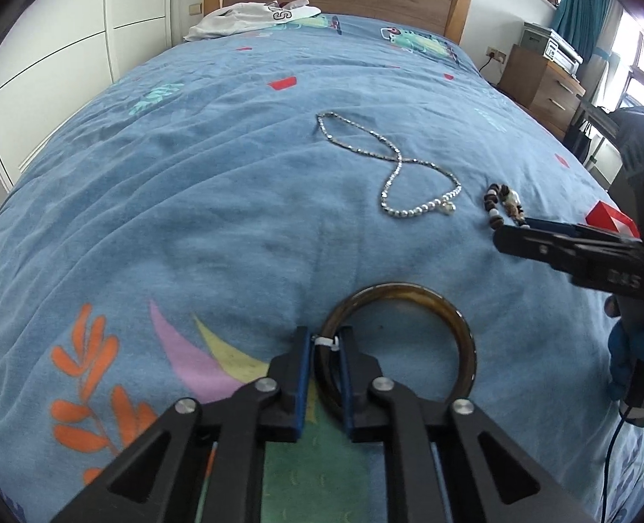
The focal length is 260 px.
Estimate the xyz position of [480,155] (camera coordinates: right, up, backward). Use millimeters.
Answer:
(163, 111, -219)

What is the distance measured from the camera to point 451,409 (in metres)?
0.06

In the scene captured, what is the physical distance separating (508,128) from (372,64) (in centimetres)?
28.5

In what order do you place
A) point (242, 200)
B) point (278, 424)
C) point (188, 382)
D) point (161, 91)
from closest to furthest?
1. point (278, 424)
2. point (188, 382)
3. point (242, 200)
4. point (161, 91)

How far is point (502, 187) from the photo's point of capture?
18.8 centimetres

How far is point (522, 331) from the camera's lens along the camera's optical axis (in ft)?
0.39

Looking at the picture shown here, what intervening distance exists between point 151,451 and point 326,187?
0.15 metres

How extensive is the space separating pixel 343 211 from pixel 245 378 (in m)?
0.10

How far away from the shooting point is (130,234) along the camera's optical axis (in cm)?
12.5

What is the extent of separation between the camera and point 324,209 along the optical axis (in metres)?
0.14

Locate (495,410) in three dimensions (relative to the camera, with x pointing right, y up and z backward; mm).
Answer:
(87, -74, -94)

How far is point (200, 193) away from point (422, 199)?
0.464 ft

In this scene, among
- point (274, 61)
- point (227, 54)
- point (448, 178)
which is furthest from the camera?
point (227, 54)

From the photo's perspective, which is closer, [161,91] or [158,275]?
[158,275]

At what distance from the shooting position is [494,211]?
0.528 feet

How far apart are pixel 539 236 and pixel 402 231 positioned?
3.42 inches

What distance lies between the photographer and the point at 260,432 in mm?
61

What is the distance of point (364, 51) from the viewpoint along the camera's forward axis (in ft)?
1.77

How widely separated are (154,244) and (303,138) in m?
0.13

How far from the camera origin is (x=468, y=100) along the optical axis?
39.0 centimetres

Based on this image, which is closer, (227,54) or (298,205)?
(298,205)

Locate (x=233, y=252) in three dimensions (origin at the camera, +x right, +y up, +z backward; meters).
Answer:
(-0.044, 0.004, -0.125)
